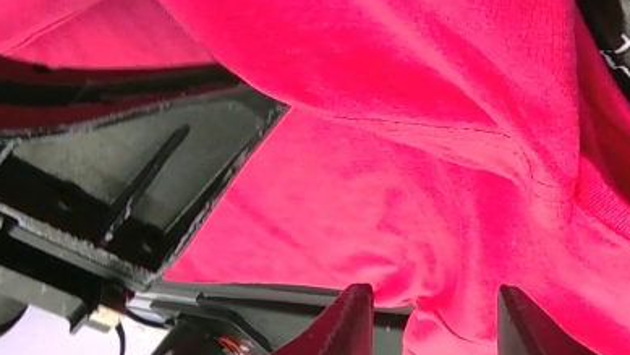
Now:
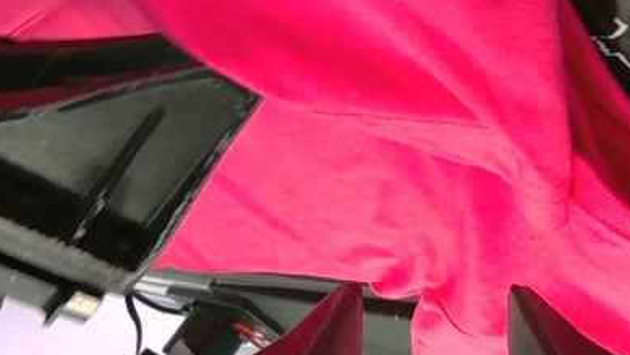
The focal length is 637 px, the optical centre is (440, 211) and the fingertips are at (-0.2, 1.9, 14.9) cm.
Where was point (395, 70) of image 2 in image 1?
[418, 77]
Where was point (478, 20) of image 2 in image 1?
[502, 29]
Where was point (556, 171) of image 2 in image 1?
[565, 171]
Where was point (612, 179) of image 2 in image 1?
[613, 181]
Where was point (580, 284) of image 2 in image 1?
[575, 288]
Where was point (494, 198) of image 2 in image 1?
[499, 203]
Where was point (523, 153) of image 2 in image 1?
[536, 153]
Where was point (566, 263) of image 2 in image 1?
[563, 267]
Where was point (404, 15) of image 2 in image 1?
[431, 25]
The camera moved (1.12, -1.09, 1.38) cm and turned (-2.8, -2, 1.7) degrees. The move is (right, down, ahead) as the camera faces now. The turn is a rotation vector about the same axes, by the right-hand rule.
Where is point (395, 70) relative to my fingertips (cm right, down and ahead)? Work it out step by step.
Same point in image 1: (418, 77)
Lens distortion: small
With the camera's turn undone = (418, 77) rotated by (2.8, 2, -1.7) degrees = (436, 45)
Disparity in x = 436 - 395 = 41 px
Pixels from centre = 436 - 440 = -4 px
Depth = (focal length * move right - pixels from centre * move ahead) / disparity = (637 * 1.12 - (-4) * 1.38) / 41 = (713.44 - (-5.52)) / 41 = 718.96 / 41 = 17.5 cm
Right of the camera = (x - centre x) * depth / focal length = (395 - 440) * 17.5 / 637 = -1.2 cm
Down from the camera = (y - centre y) * depth / focal length = (70 - 211) * 17.5 / 637 = -3.9 cm
Offset = (right, down, depth) - fingertips = (-1.2, -3.9, 17.5) - (-0.2, 1.9, 14.9) = (-1.0, -5.8, 2.6) cm
Would the fingertips close on that exact spot? no
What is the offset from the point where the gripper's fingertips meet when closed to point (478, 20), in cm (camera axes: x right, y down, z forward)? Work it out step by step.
Same point in image 1: (502, 29)
Lens distortion: small
With the camera's turn undone = (502, 29) rotated by (2.8, 2, -1.7) degrees = (520, -8)
Disparity in x = 520 - 478 = 42 px
Pixels from centre = 520 - 440 = 80 px
Depth = (focal length * move right - pixels from centre * move ahead) / disparity = (637 * 1.12 - 80 * 1.38) / 42 = (713.44 - 110.4) / 42 = 603.04 / 42 = 14.4 cm
Right of the camera = (x - centre x) * depth / focal length = (478 - 440) * 14.4 / 637 = 0.9 cm
Down from the camera = (y - centre y) * depth / focal length = (20 - 211) * 14.4 / 637 = -4.3 cm
Offset = (right, down, depth) - fingertips = (0.9, -4.3, 14.4) - (-0.2, 1.9, 14.9) = (1.1, -6.2, -0.5) cm
Would the fingertips close on that exact spot? no
